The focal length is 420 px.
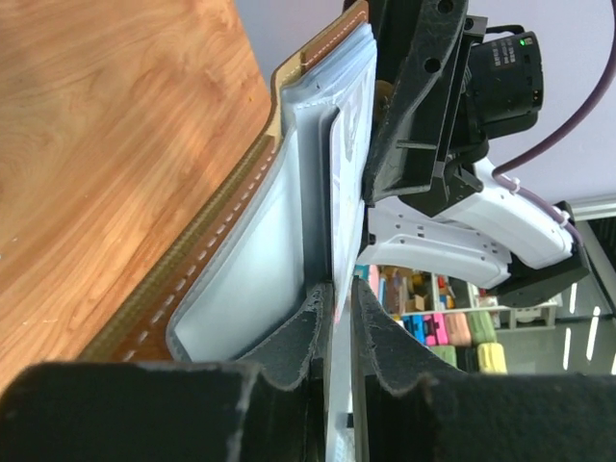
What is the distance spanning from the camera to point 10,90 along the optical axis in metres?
0.268

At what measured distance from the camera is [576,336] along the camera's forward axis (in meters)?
4.051

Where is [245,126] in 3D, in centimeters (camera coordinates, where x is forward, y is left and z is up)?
(57.0, 8.2, 14.0)

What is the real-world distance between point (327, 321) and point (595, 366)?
16.151ft

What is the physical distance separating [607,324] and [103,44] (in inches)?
196.05

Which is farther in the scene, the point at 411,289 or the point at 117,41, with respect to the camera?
the point at 411,289

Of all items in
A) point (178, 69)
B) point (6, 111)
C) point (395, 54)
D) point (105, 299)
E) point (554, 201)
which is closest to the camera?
point (395, 54)

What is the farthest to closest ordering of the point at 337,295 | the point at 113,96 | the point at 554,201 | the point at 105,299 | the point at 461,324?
the point at 461,324 > the point at 554,201 > the point at 113,96 > the point at 105,299 > the point at 337,295

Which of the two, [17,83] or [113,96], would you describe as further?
[113,96]

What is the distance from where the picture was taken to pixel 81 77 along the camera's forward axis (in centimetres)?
31.9

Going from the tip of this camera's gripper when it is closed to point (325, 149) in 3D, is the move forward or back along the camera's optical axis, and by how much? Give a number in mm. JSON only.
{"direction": "back", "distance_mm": 37}

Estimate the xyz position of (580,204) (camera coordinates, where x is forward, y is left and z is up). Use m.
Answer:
(0.744, -0.521, 0.051)

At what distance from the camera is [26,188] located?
268 mm

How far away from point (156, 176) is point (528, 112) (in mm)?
311

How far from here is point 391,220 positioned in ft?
1.543

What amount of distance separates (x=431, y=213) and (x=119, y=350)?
333mm

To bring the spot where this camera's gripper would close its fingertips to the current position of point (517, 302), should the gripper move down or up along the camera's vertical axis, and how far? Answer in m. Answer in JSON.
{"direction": "down", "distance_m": 0.072}

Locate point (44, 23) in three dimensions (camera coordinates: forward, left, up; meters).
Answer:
(0.297, 0.177, 0.140)

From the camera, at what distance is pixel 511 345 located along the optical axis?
13.941 ft

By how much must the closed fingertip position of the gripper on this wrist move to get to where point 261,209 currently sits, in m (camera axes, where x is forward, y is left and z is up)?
(-0.053, 0.023, 0.024)

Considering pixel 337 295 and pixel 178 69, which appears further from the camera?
pixel 178 69

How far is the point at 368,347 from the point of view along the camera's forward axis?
8.3 cm

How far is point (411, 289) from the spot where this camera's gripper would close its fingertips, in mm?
4374

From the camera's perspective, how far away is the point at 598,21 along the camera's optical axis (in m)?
0.551

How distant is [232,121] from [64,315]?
12.83 inches

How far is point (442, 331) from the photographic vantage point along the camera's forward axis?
13.671 feet

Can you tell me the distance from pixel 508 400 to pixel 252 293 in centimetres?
7.3
